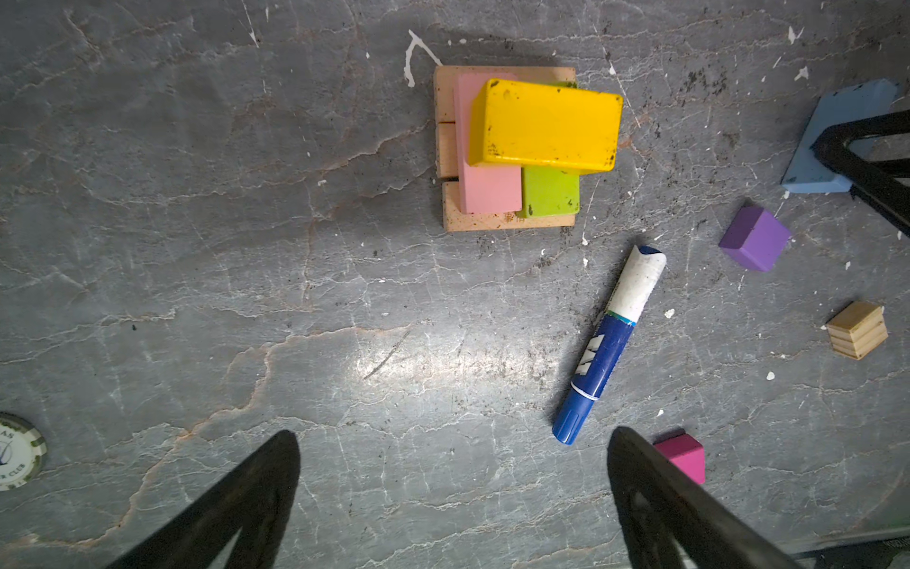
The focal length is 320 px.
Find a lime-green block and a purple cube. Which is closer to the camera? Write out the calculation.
Lime-green block: pixel (551, 194), depth ~ 16.2 cm
Purple cube: pixel (753, 242), depth ~ 20.7 cm
Depths: 16.2 < 20.7
Closer to the camera: lime-green block
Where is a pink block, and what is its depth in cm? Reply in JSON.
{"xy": [491, 184], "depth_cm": 15.7}
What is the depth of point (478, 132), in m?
0.13
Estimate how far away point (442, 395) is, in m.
0.20
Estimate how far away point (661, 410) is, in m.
0.24
